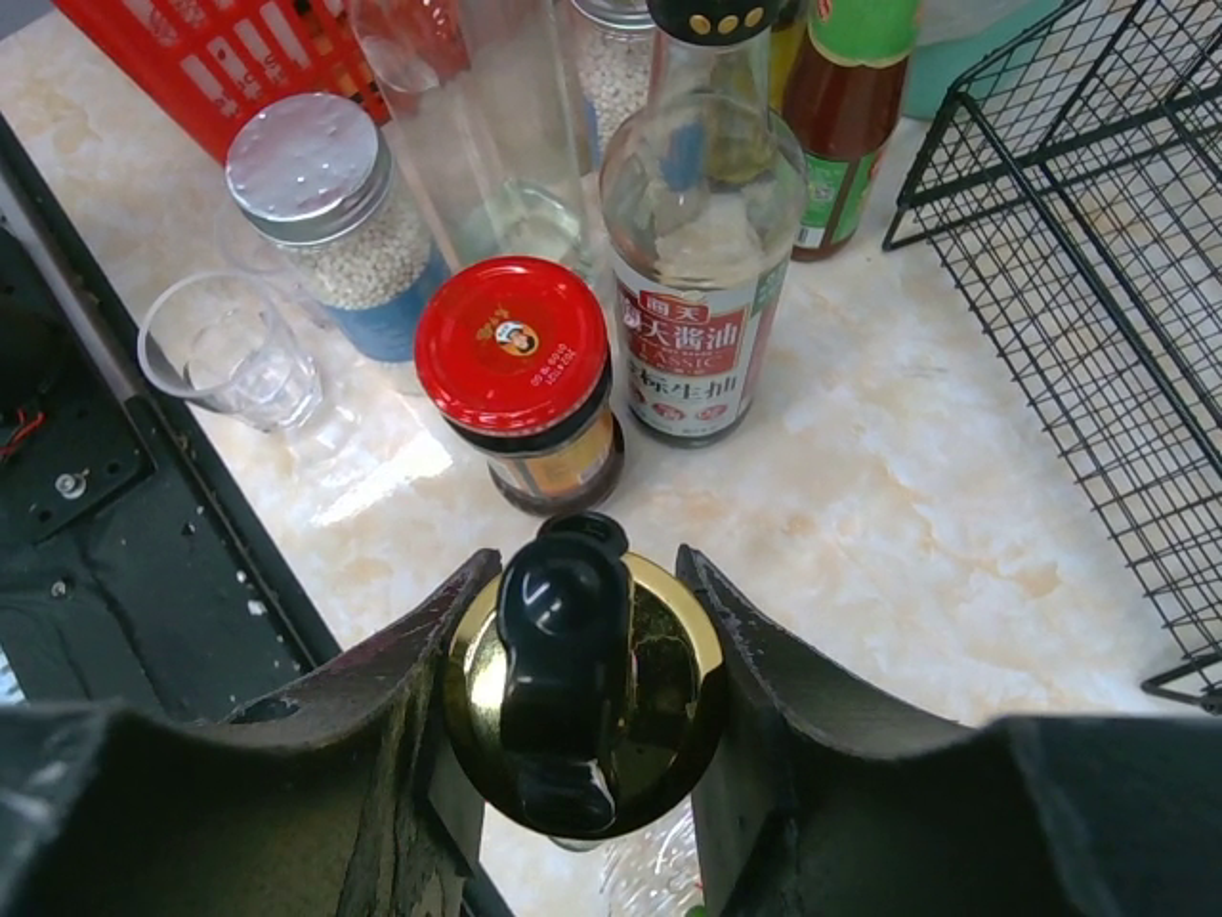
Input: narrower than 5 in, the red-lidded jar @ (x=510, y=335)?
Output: yes
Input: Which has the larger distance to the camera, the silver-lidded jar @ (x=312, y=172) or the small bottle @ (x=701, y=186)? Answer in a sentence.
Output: Between the silver-lidded jar @ (x=312, y=172) and the small bottle @ (x=701, y=186), the more distant from the lens is the silver-lidded jar.
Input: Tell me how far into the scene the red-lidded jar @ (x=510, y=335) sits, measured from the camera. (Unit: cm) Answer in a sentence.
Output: From the viewpoint of this photo, the red-lidded jar @ (x=510, y=335) is 25.1 cm away.
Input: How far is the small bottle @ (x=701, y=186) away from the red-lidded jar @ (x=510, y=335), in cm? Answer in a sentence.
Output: The distance separating the small bottle @ (x=701, y=186) and the red-lidded jar @ (x=510, y=335) is roughly 8.0 cm.
